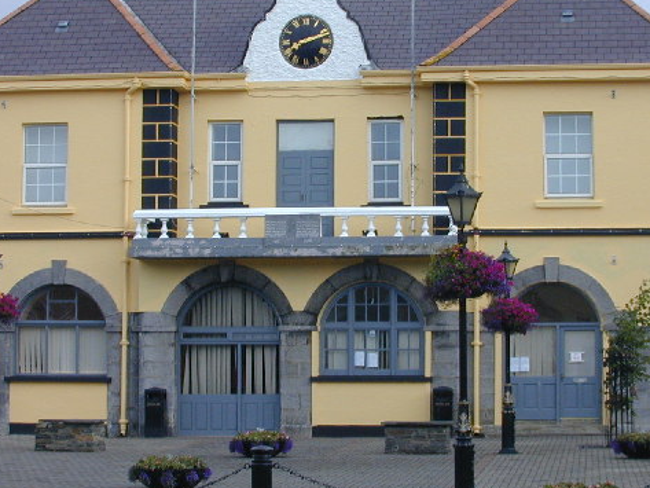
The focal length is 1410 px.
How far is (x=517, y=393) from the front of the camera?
28.1m

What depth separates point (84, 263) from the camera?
94.2ft

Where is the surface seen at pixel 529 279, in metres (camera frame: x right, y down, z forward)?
(4.02, 0.70, 27.60)

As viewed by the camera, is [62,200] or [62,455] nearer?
[62,455]

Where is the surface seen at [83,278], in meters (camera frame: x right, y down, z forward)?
(-4.91, 0.70, 28.68)

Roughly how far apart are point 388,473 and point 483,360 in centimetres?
754

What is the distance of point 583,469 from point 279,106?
11.3 metres

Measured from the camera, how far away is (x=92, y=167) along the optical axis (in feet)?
94.9

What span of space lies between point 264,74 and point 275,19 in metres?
1.17

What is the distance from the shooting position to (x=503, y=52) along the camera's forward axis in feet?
92.3

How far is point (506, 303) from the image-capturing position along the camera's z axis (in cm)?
2364

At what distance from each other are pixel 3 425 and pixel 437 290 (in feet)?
42.5

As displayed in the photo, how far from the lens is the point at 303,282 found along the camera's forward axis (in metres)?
28.0

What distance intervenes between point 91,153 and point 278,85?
13.3 feet

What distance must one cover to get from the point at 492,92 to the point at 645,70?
2989 millimetres

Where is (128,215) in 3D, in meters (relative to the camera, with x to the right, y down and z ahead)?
(-3.98, -0.58, 28.59)

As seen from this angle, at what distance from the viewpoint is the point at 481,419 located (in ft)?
90.0

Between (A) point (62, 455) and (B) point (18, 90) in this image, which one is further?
(B) point (18, 90)

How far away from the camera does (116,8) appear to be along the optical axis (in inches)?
1191

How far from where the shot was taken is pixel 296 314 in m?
28.0
